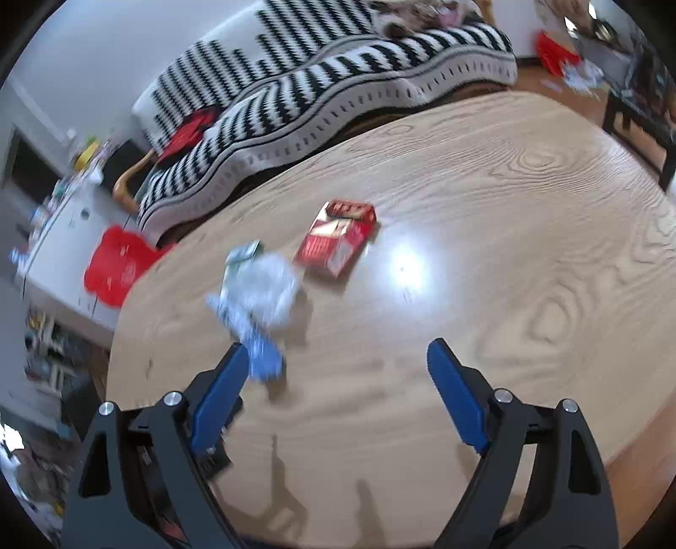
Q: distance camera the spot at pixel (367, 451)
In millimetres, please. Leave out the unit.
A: 183
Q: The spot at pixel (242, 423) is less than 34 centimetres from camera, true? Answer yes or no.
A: Yes
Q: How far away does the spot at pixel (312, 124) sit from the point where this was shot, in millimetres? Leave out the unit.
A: 691
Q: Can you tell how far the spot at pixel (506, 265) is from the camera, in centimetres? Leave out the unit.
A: 20.7
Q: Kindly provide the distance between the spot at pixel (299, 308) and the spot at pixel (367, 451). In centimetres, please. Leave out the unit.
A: 16.5
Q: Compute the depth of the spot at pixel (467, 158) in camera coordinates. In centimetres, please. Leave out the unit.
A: 28.4
